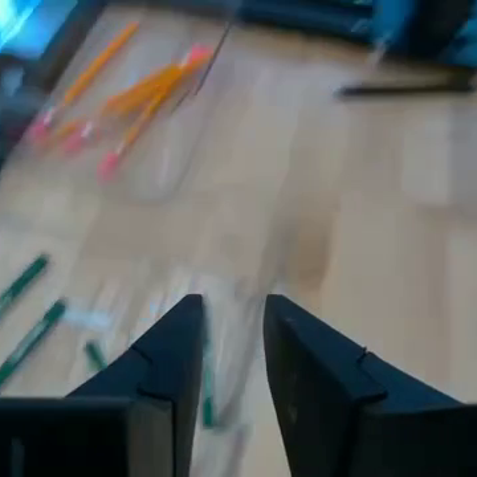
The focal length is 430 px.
whats the distance gripper tips -> the green crayons seen at [5, 301]
Report lengths in cm. Answer in a sentence.
It measures 25.3 centimetres.
